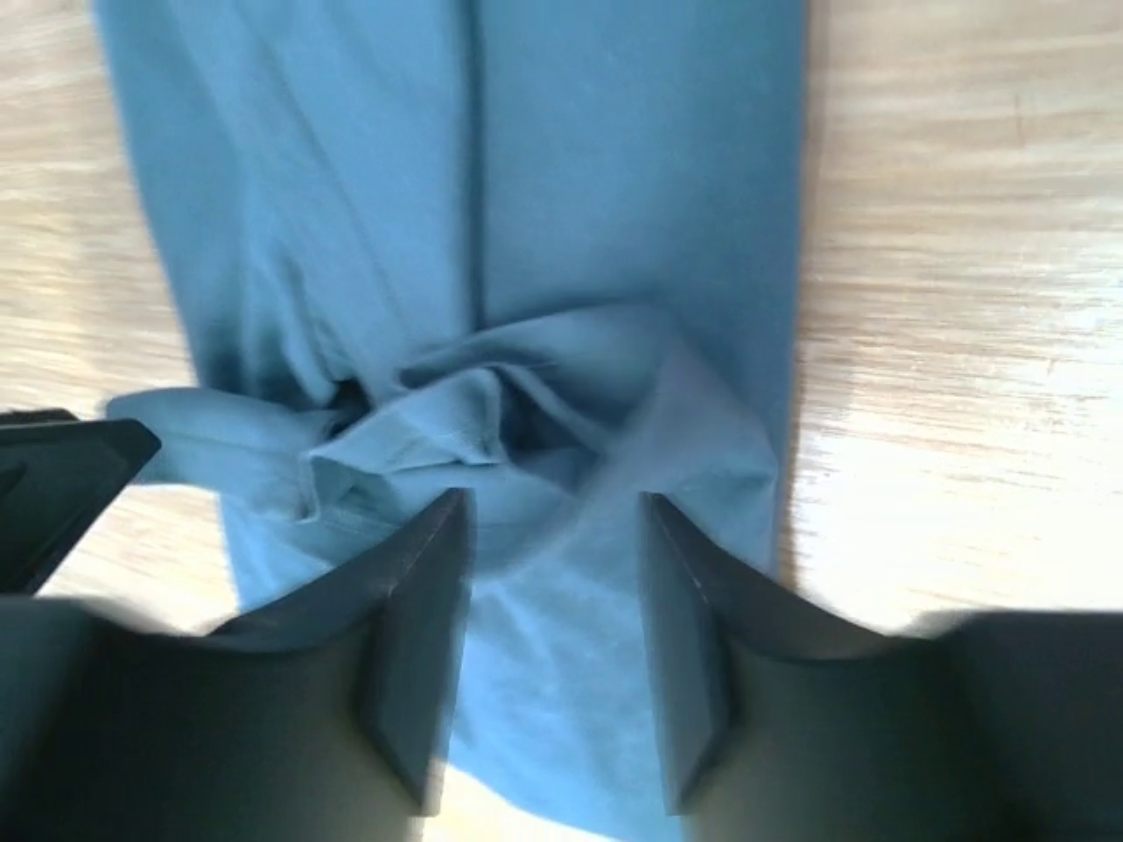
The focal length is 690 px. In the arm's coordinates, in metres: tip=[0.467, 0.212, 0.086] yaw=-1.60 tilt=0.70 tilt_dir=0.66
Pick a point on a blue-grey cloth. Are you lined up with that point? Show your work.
Blue-grey cloth: at (478, 241)
Going straight down, the gripper lands at: (624, 443)
Gap right in the picture ≈ -0.053 m
Gap up in the picture ≈ 0.048 m
Picture right, in the arm's axes = (cos(yaw), sin(yaw)) = (cos(-1.60), sin(-1.60)) = (-0.029, -1.000)
Picture up, in the arm's axes = (-sin(yaw), cos(yaw)) = (1.000, -0.029)
Move = gap right × picture right + gap up × picture up = -0.053 × (-0.029, -1.000) + 0.048 × (1.000, -0.029) = (0.050, 0.052) m
New position = tip + move = (0.467, 0.212) + (0.050, 0.052) = (0.517, 0.264) m
Distance to move = √(0.050² + 0.052²) = 0.072 m
Lined up (within 0.02 m)? 0.072 ≥ 0.02, so no
